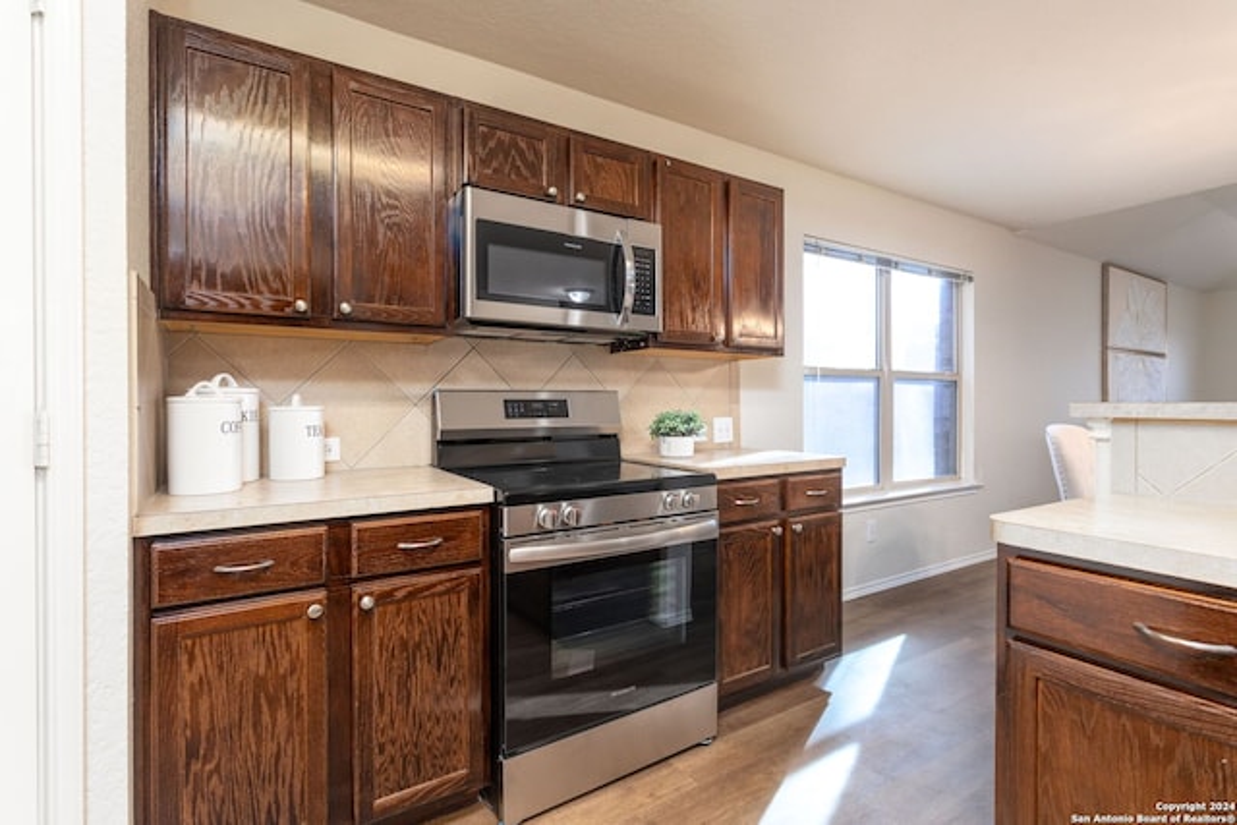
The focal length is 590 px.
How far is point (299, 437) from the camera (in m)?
1.807
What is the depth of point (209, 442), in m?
1.535
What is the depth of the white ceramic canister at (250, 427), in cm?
177.6
